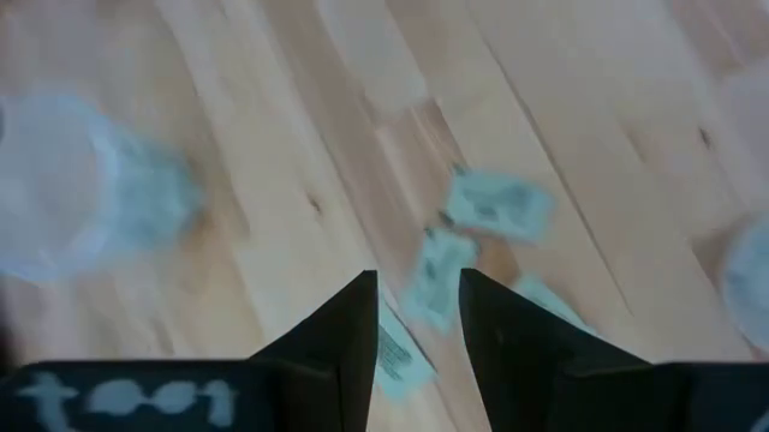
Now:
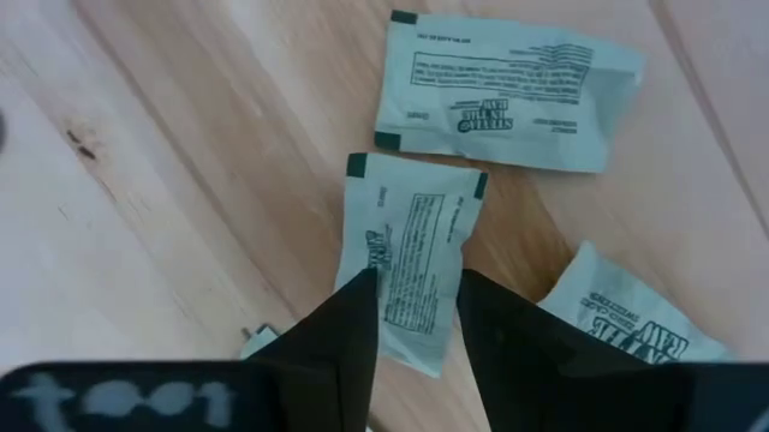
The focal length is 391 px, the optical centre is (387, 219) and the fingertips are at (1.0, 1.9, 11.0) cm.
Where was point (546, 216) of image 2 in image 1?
[512, 258]
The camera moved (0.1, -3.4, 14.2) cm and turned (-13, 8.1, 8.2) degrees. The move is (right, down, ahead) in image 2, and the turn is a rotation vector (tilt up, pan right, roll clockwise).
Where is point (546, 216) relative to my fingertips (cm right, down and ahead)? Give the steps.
Same point in image 1: (512, 258)
Lens distortion: small
Without the rotation = (512, 258) rotated by (13, -8.1, -8.2) degrees = (452, 155)
Disparity in x = 452 − 546 = -94 px
Pixels from centre = 452 − 387 = 65 px
Depth = (focal length × move right − pixels from centre × move ahead) / disparity = (391 × 0.1 − 65 × 14.2) / (-94) = (39.1 − 923) / (-94) = -883.9 / (-94) = 9.4 cm
Right of the camera = (x − centre x) × depth / focal length = (546 − 387) × 9.4 / 391 = 3.8 cm
Down from the camera = (y − centre y) × depth / focal length = (216 − 219) × 9.4 / 391 = -0.1 cm
From the fingertips = (right, down, depth) − fingertips = (3.8, -0.1, 9.4) − (1.0, 1.9, 11.0) = (2.8, -2.0, -1.6) cm
Is that point where the fingertips would close? no
